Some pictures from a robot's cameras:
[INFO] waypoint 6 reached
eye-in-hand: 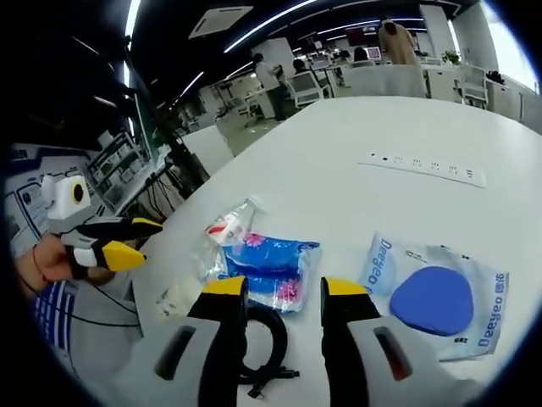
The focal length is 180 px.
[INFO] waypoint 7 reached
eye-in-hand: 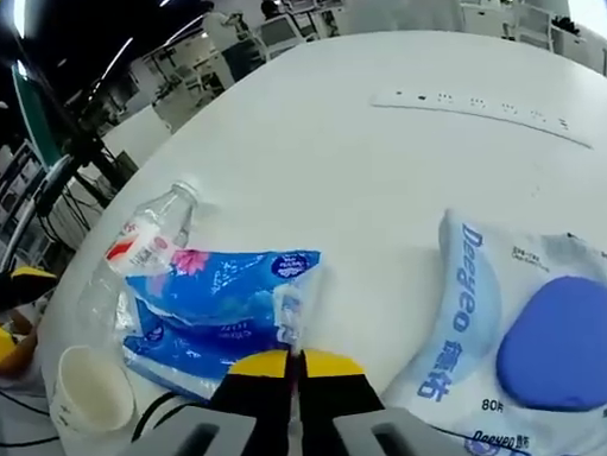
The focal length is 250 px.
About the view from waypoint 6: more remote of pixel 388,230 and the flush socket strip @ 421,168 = flush socket strip @ 421,168
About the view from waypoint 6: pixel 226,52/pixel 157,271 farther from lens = pixel 226,52
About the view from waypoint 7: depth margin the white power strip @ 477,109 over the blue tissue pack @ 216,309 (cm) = 9.9
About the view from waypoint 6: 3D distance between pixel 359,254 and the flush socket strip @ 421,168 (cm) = 22.3
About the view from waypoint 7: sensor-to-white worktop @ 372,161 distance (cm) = 22.7
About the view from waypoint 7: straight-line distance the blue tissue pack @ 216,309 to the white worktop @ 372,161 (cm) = 18.5
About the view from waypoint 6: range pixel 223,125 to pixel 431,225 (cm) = 532.8
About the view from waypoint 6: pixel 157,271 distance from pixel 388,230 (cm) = 47.1
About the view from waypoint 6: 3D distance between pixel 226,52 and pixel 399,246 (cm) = 576.5
